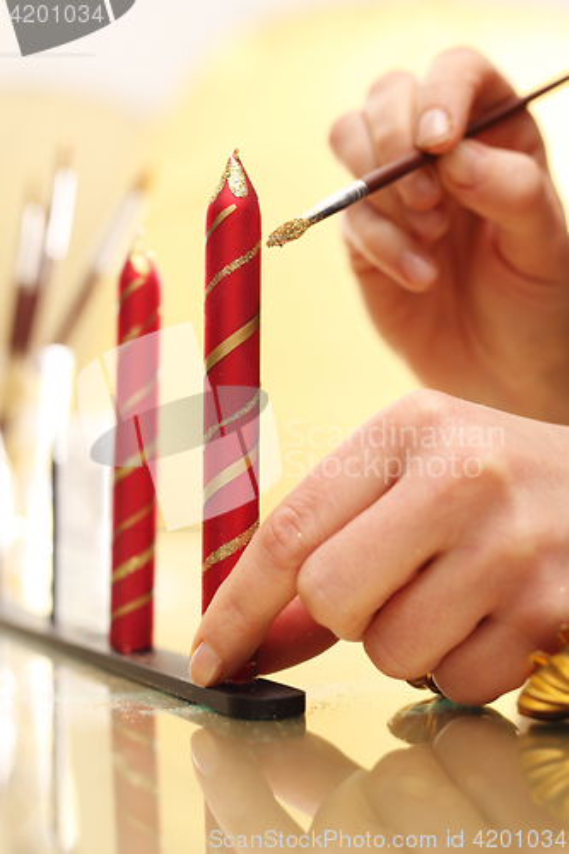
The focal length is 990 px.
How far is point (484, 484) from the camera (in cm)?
28.7
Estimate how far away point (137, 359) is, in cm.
40.3
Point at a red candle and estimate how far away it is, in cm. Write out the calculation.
Pixel: (233, 378)
Opposite edges: (233, 152), (238, 680)
Size in the image = sqrt((238 - 233)^2 + (680 - 152)^2) = 528 px
True size: about 17.8 cm
Distance from the camera = focal length * true size / size in the image = 990 * 17.8 / 528 = 33.4 cm
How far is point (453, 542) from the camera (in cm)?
28.9
